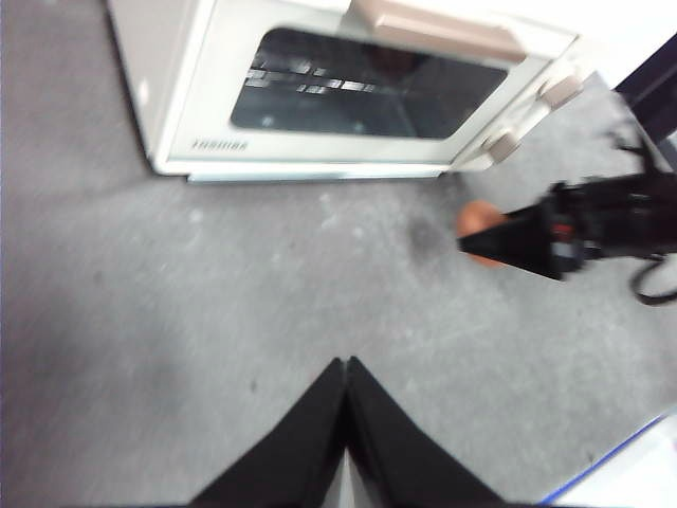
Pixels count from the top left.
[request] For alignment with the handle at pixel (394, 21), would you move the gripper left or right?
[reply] right
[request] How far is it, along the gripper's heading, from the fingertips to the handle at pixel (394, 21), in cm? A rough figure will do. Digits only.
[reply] 19
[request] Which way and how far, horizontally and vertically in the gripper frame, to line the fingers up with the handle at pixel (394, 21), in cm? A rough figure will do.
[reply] right by 3, up by 10
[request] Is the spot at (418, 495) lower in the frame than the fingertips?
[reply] yes
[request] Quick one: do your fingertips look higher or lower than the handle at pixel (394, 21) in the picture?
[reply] lower
